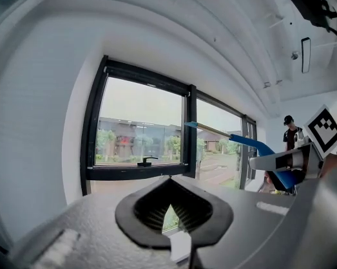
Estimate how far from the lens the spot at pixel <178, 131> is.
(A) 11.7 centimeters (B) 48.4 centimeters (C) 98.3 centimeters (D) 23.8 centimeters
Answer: C
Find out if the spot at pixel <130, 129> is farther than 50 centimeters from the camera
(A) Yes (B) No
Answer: A
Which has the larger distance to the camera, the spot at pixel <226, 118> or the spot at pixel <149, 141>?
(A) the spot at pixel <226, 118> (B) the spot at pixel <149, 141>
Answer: A
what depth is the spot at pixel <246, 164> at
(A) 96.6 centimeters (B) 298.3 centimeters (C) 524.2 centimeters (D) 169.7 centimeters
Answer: D
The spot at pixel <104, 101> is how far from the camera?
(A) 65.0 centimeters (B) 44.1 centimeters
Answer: A
